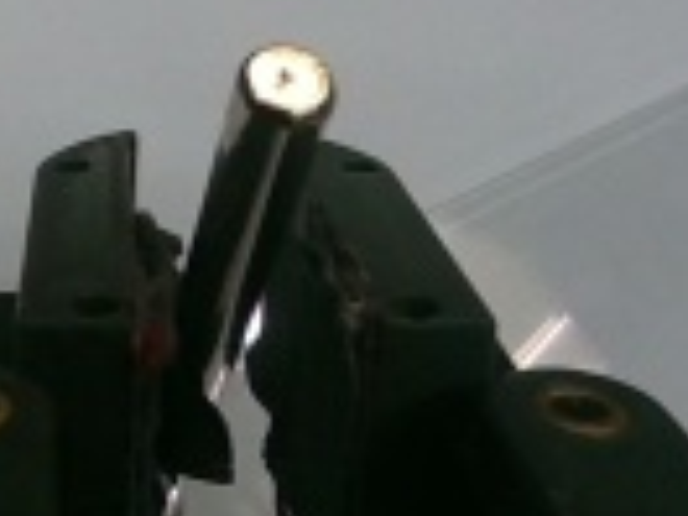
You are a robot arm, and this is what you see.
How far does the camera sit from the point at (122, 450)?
7.6 centimeters from the camera.

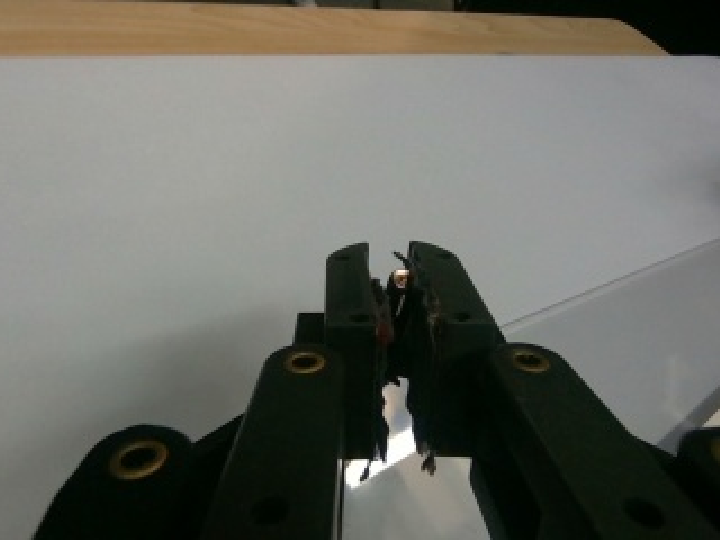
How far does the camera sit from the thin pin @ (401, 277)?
10.0 centimeters from the camera.

